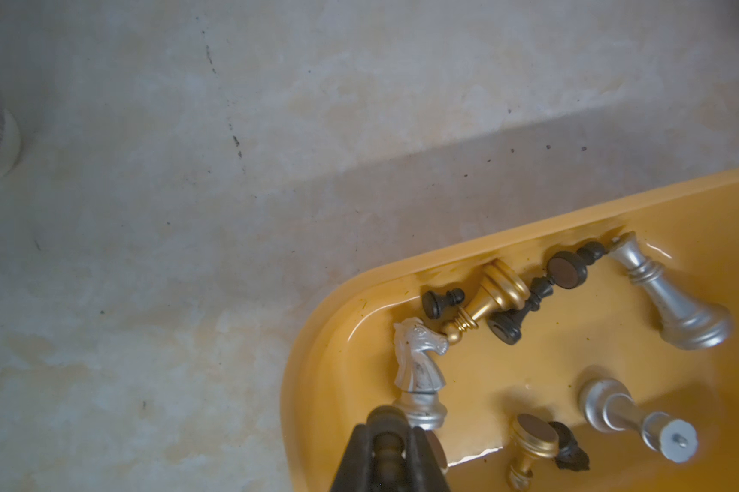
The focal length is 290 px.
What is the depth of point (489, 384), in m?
0.168
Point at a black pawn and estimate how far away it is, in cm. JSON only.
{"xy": [435, 302], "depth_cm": 15.8}
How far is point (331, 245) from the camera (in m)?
0.170
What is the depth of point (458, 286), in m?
0.168
